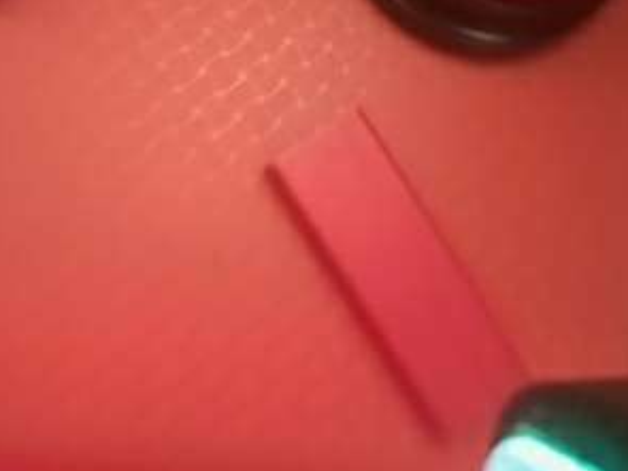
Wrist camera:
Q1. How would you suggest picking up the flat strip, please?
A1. Grip it gently by its two long edges and lift it straight up.

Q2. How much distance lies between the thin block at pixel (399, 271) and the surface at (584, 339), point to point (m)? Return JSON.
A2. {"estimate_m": 0.061}

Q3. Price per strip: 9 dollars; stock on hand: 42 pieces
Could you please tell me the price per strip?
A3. The price per strip is 9 dollars.

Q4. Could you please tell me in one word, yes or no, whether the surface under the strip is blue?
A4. No

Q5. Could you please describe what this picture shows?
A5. A blurry close-up shows a flat, reddish-pink rectangular strip lying on a red textured surface, with dark rounded objects at the top and bottom right, the lower one glowing teal.

